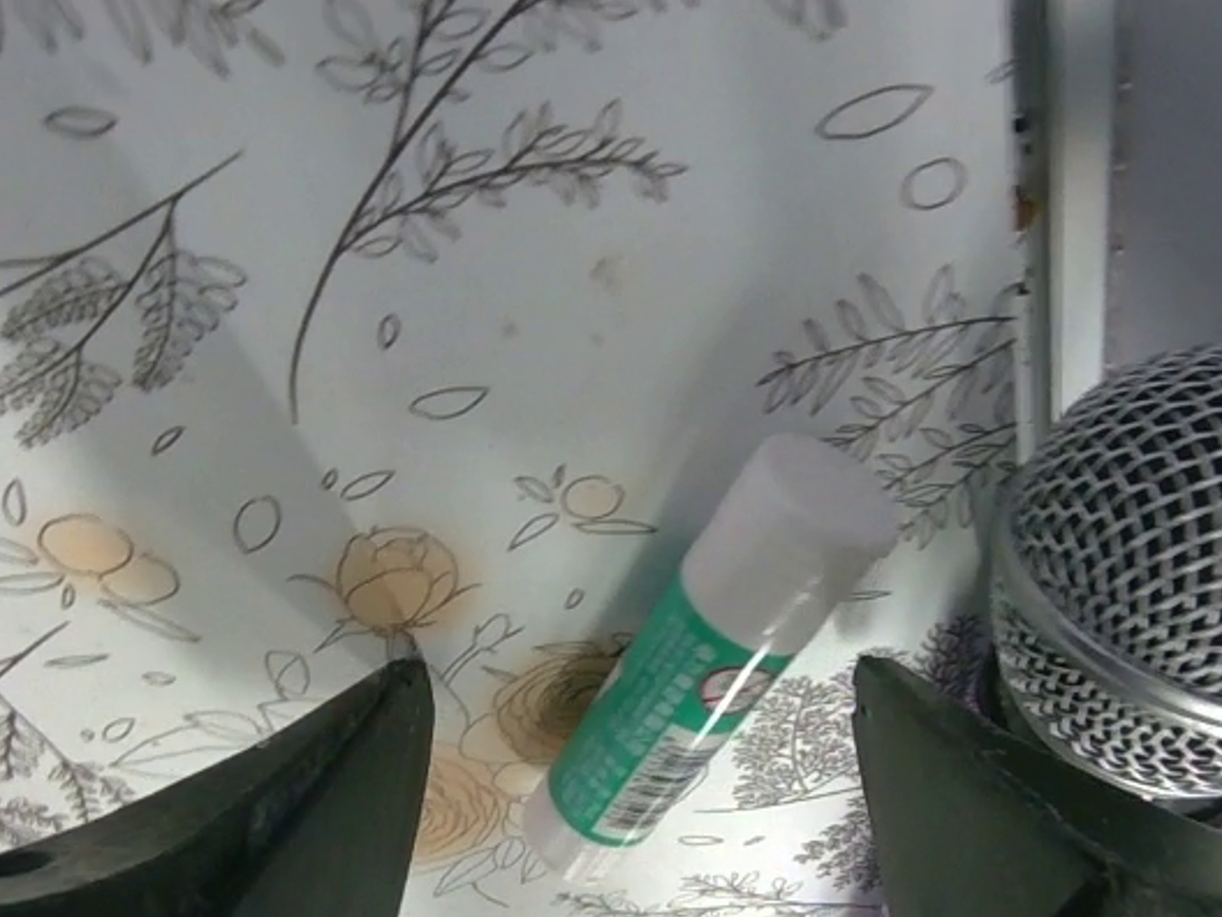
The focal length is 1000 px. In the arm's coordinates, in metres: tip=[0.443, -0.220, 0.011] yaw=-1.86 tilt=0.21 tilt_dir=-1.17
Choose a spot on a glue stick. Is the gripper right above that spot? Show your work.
Glue stick: at (797, 536)
Going straight down, the gripper lands at: (640, 680)
Gap right in the image ≈ 0.019 m
Gap up in the image ≈ 0.034 m
Image right, in the arm's axes = (cos(yaw), sin(yaw)) = (cos(-1.86), sin(-1.86)) = (-0.285, -0.958)
Image up, in the arm's axes = (-sin(yaw), cos(yaw)) = (0.958, -0.285)
Move = gap right * image right + gap up * image up = 0.019 * (-0.285, -0.958) + 0.034 * (0.958, -0.285) = (0.027, -0.028) m
Goal = tip + move = (0.443, -0.220) + (0.027, -0.028) = (0.470, -0.248) m
Length of the move = sqrt(0.027^2 + (-0.028)^2) = 0.039 m
Lined up (within 0.02 m)? 0.039 >= 0.02, so no
